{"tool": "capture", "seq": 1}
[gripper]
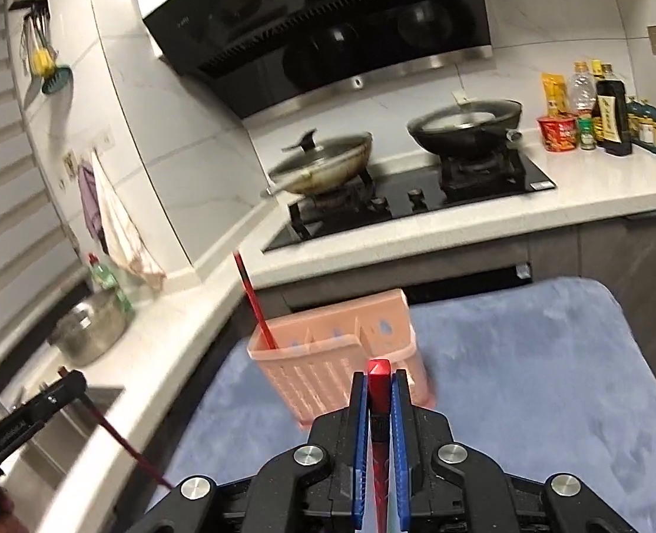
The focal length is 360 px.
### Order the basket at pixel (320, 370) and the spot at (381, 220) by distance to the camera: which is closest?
The basket at pixel (320, 370).

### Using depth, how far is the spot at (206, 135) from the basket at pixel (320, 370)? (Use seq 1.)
37.7in.

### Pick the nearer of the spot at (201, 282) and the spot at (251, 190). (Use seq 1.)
The spot at (201, 282).

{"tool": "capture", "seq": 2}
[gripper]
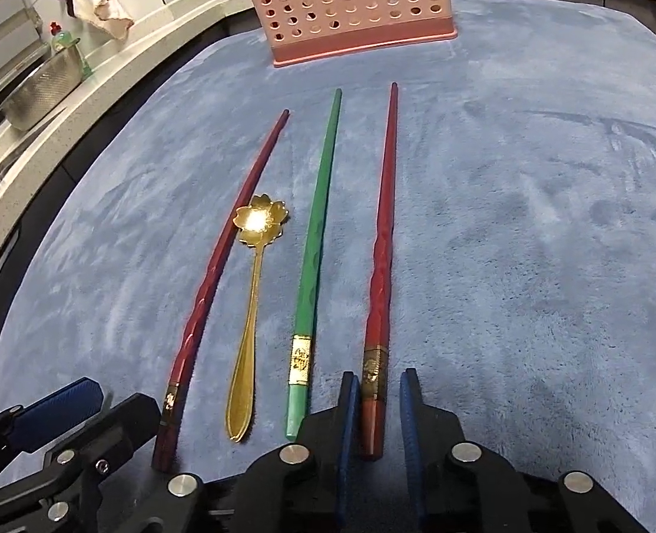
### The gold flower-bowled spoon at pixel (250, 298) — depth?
6.5in.

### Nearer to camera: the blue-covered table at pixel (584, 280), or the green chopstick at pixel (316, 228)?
The blue-covered table.

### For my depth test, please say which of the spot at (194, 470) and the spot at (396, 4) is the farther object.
The spot at (396, 4).

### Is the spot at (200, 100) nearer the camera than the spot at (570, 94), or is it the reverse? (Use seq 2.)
The spot at (570, 94).

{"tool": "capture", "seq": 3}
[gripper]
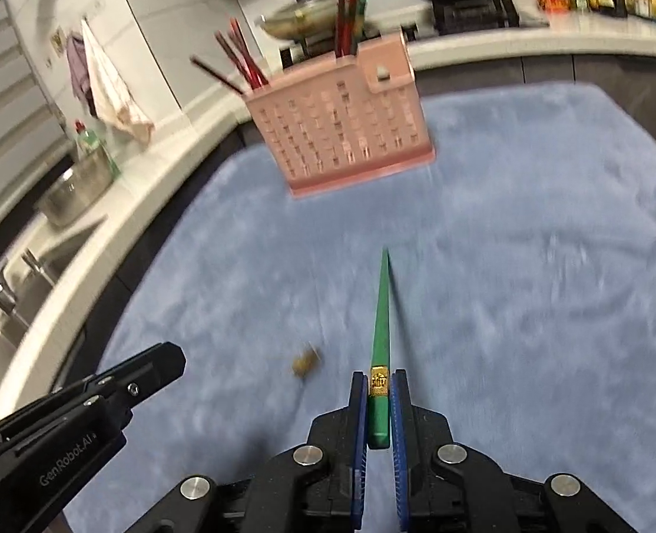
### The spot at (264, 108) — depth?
14.9in.

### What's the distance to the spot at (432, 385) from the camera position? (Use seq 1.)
17.5in.

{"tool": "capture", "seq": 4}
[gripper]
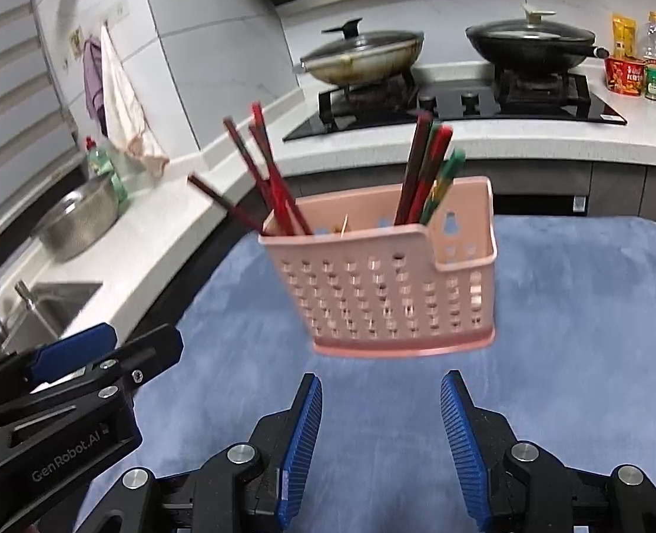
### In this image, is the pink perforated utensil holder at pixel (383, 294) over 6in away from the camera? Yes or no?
Yes.

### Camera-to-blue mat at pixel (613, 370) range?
9.5in.

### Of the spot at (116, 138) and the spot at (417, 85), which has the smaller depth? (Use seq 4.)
The spot at (116, 138).

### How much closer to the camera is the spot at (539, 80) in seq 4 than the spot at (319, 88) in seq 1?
16.9in.

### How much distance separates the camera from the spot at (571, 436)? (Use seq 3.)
6.0in.

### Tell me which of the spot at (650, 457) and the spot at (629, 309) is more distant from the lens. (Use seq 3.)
The spot at (629, 309).

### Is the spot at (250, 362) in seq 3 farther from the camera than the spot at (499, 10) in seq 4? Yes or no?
No.

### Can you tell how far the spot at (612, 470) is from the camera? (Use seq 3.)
5.0in.

